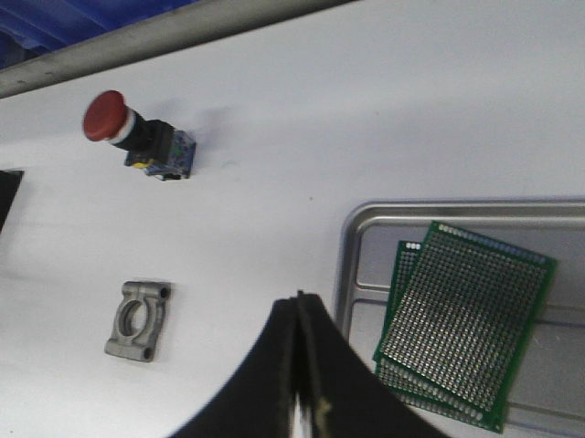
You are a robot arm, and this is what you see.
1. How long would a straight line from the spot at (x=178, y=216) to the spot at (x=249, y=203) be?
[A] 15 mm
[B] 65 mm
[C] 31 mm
[B]
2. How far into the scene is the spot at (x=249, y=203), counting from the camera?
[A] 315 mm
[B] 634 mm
[A]
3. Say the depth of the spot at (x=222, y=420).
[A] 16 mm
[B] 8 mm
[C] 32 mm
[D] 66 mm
[D]
